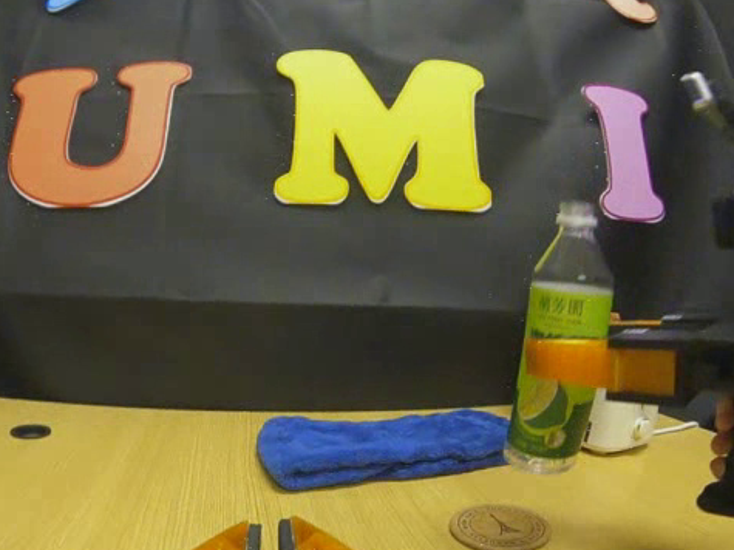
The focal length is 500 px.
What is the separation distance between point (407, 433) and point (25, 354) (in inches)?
21.79

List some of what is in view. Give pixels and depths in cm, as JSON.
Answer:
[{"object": "coaster", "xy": [498, 529], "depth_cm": 35.4}, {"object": "blue cloth", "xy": [380, 447], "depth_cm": 46.0}]

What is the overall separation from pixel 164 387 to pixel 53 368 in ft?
0.574

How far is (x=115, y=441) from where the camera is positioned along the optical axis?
488mm

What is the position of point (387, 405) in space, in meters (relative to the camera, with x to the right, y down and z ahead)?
(0.034, 0.215, 0.702)

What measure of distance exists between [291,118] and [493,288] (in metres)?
0.411

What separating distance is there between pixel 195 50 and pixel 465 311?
24.43 inches

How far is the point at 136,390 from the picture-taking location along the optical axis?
24.57 inches

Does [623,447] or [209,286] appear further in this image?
[209,286]

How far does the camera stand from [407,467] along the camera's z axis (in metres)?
0.463

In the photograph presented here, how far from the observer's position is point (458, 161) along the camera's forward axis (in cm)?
73.5

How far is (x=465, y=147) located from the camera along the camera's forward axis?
2.425ft

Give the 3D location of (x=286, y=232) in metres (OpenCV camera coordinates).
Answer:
(-0.110, -0.068, 0.678)

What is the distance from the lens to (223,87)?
0.683 meters

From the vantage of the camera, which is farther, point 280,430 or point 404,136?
point 404,136

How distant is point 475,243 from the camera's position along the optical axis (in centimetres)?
72.9

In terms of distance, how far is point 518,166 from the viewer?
0.754 meters

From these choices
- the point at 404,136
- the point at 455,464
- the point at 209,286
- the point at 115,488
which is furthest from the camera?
the point at 404,136
